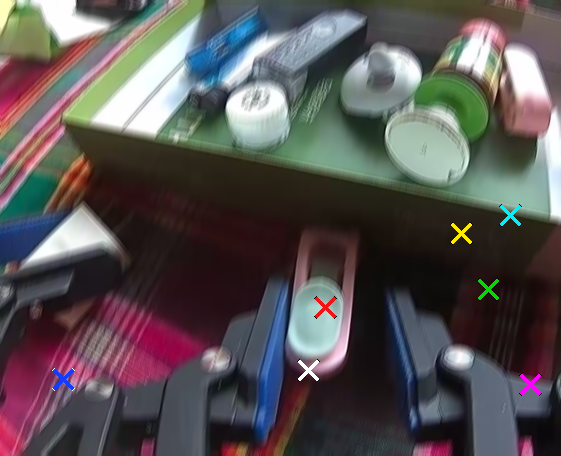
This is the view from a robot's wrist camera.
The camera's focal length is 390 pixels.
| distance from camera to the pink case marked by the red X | 0.111 m |
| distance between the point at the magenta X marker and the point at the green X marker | 0.057 m |
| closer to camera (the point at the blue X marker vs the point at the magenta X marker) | the point at the magenta X marker |
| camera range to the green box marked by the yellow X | 0.114 m |
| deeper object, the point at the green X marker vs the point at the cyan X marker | the point at the green X marker |
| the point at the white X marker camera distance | 0.105 m |
